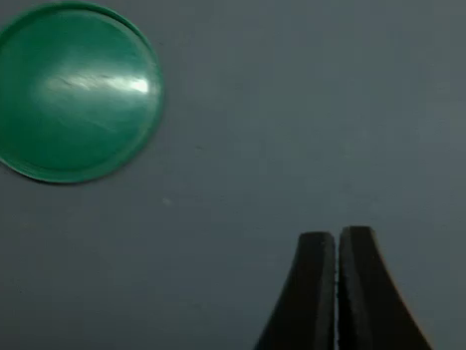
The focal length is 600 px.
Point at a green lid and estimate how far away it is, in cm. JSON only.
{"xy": [75, 81], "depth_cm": 29.0}
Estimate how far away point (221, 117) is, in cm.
29.8
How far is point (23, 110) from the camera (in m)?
0.28
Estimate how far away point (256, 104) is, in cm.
30.1
